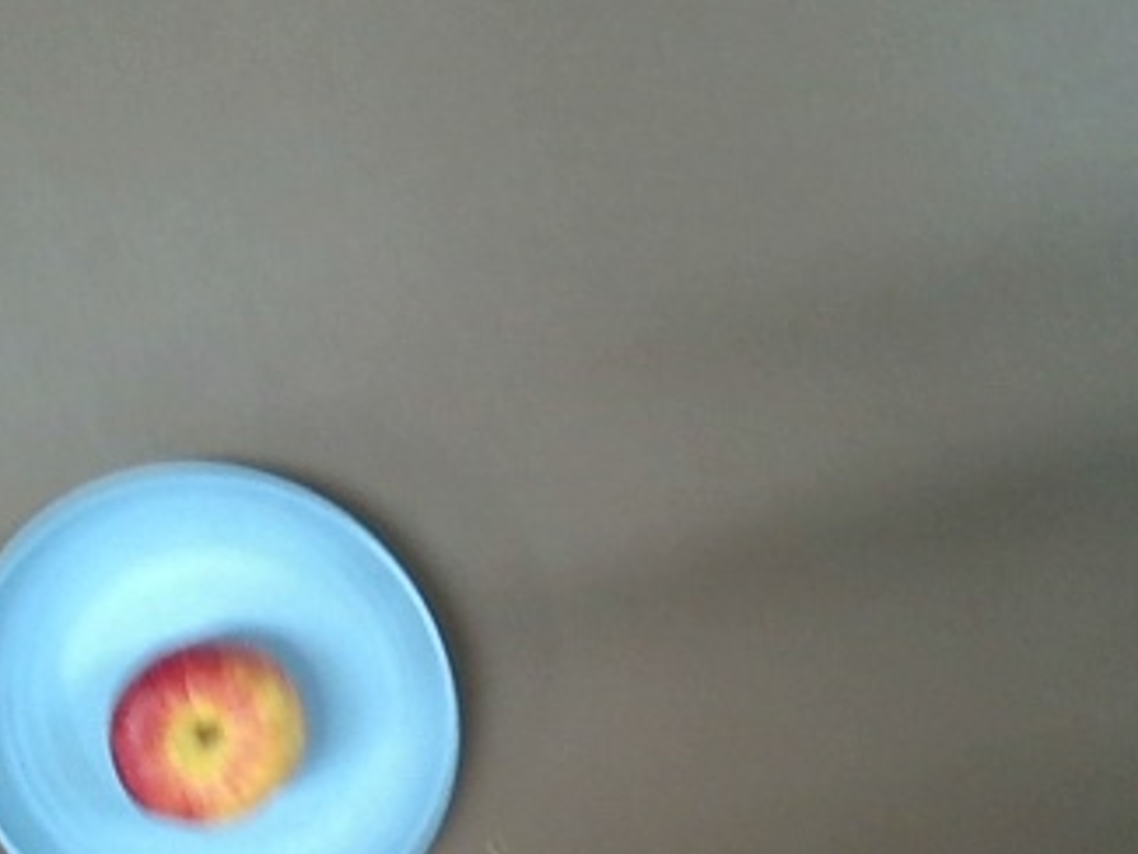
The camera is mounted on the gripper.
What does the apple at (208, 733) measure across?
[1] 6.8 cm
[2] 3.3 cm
[1]
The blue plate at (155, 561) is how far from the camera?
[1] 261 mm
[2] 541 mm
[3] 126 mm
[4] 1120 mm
[2]
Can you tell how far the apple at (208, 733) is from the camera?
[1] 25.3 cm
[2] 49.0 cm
[2]
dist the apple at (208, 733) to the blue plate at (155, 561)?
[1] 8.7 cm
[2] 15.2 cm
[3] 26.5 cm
[1]
